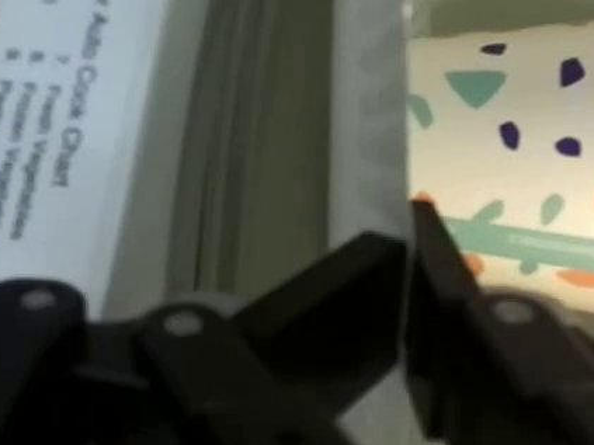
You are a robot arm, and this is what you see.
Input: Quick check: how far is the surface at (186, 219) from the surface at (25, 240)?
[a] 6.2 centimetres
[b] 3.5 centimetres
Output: [b] 3.5 centimetres
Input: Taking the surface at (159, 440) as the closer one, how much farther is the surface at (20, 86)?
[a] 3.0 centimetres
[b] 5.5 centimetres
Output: [b] 5.5 centimetres
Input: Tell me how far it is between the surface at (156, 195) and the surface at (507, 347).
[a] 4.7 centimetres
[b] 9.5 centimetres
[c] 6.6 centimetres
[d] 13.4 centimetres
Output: [c] 6.6 centimetres
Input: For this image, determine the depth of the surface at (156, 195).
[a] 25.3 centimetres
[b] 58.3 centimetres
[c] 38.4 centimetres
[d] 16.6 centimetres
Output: [d] 16.6 centimetres
